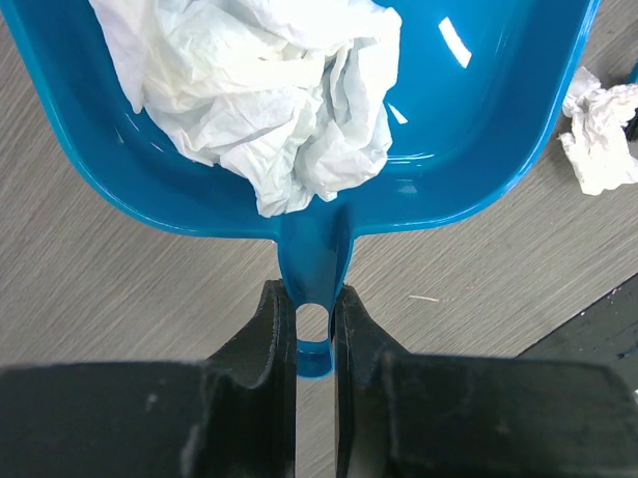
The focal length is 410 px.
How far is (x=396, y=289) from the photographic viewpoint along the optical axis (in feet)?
1.027

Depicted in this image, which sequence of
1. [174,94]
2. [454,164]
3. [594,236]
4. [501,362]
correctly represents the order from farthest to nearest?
1. [594,236]
2. [454,164]
3. [174,94]
4. [501,362]

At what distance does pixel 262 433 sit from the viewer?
5.5cm

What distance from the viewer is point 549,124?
0.309 feet

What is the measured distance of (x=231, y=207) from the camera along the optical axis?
112 millimetres

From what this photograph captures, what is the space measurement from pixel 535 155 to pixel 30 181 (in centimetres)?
31.2

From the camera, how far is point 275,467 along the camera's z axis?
2.84 inches

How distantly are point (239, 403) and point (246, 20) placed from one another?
7.1 centimetres

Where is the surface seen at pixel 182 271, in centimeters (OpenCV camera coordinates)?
(-10.3, 2.4, 30.7)

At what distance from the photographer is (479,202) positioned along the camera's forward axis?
0.103 m

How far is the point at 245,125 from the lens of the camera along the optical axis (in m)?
0.088

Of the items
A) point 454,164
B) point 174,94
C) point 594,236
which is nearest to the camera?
point 174,94

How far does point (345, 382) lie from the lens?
76 millimetres

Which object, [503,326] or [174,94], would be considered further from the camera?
[503,326]

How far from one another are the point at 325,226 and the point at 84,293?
0.899ft

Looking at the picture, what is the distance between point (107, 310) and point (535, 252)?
0.333m

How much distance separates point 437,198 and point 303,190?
36 millimetres

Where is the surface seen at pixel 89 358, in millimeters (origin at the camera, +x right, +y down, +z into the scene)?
(-192, 100, 339)

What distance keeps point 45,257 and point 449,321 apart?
1.032 ft

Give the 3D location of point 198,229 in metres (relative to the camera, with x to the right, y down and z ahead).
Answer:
(-0.032, -0.002, 0.107)

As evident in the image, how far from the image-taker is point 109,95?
0.103 metres

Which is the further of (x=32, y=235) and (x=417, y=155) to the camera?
(x=32, y=235)

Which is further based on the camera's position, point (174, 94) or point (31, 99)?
point (31, 99)
